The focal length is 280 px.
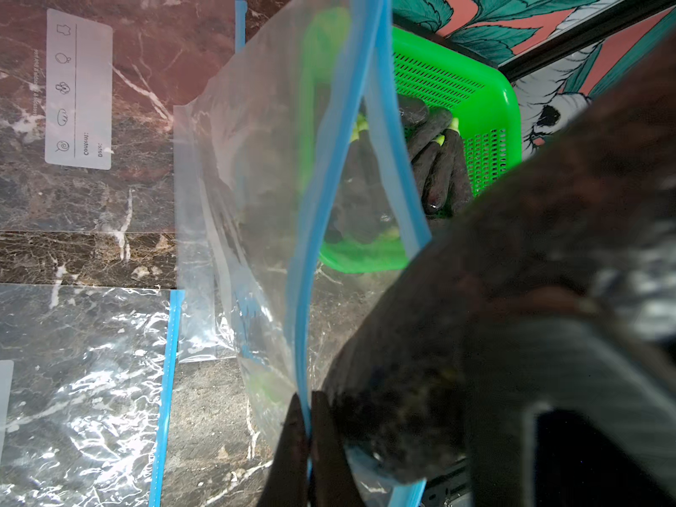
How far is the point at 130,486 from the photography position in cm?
28.6

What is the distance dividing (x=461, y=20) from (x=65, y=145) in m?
0.652

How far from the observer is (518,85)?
664 millimetres

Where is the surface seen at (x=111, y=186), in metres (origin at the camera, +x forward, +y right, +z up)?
(0.269, -0.235, 0.065)

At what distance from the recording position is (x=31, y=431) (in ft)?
0.793

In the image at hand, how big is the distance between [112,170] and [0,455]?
266 mm

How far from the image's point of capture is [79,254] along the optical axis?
257mm

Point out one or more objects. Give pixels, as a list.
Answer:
- clear zip-top bag (263, 197)

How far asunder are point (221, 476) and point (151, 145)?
14.59 inches

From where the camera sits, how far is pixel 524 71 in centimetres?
64.5

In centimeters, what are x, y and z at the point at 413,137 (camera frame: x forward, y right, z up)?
(45.0, 11.4, 16.9)

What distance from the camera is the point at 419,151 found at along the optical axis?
1.499 ft

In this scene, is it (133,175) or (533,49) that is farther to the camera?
(533,49)

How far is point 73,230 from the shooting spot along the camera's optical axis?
0.254 m

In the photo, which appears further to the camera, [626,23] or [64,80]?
[626,23]

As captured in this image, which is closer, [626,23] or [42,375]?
[42,375]

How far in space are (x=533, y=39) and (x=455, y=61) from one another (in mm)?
327

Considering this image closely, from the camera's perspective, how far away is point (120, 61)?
0.269m
